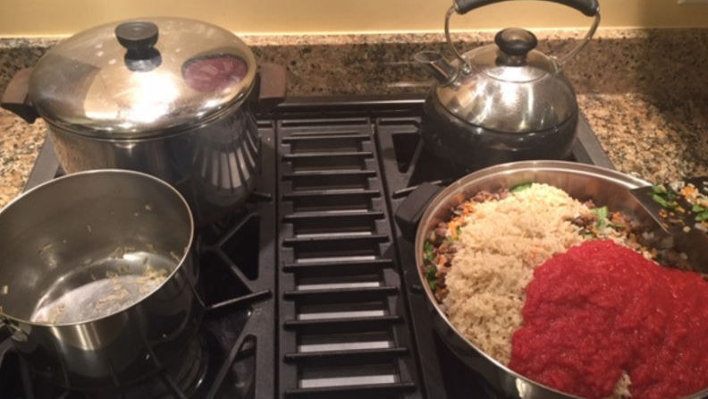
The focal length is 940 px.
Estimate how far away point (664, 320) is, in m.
0.93
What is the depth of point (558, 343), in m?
0.92
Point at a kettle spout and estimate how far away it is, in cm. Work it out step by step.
Pixel: (437, 66)
Edge pixels: (417, 53), (454, 80)
Size in the image = sqrt((454 - 417)^2 + (80 - 53)^2) = 46 px
Physical size: about 5.6 cm
Depth = focal length * physical size / size in the image = 940 * 5.6 / 46 = 114.4 cm
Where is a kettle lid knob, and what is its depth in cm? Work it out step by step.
Pixel: (515, 45)
Edge pixels: (501, 50), (535, 37)
Size in the image = sqrt((535 - 501)^2 + (50 - 37)^2) = 36 px
Physical size: about 4.5 cm
Depth = focal length * physical size / size in the image = 940 * 4.5 / 36 = 117.5 cm
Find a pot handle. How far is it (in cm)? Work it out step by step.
Pixel: (415, 209)
Edge pixels: (400, 234), (430, 183)
Size in the image = sqrt((430 - 400)^2 + (234 - 183)^2) = 59 px
Physical size: about 6.7 cm
Depth = focal length * physical size / size in the image = 940 * 6.7 / 59 = 106.7 cm
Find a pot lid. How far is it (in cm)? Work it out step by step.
Pixel: (143, 78)
Edge pixels: (29, 92), (256, 65)
Size in the image = sqrt((256 - 29)^2 + (92 - 65)^2) = 229 px
Physical size: about 24.8 cm
Depth = focal length * physical size / size in the image = 940 * 24.8 / 229 = 101.8 cm
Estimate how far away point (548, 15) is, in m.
1.30
